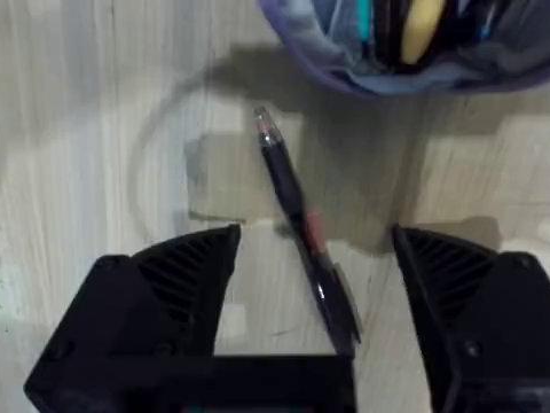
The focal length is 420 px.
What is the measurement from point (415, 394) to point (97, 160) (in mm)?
220

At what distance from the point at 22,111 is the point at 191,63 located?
92 mm

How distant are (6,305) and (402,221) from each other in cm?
24.3

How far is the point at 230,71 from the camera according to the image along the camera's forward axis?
0.190 meters

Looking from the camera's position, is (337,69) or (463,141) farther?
(463,141)

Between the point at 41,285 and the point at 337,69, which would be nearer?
the point at 337,69

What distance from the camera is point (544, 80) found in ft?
0.331

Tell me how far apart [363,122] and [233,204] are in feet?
0.255

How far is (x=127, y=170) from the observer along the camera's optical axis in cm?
22.0

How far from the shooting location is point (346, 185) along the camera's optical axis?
20.1cm

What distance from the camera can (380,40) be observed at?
0.151 m

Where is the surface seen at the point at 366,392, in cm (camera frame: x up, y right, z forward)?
(-11.2, 5.5, 25.0)

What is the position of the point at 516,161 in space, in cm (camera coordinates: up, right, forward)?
(2.1, 10.9, 18.1)

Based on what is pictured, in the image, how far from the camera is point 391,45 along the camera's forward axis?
150mm

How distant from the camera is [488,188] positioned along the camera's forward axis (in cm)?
18.8

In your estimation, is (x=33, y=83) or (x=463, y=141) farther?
(x=33, y=83)

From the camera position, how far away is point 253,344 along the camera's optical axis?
9.84 inches

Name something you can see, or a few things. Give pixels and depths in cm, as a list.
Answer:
- black pen (306, 230): 21.0 cm
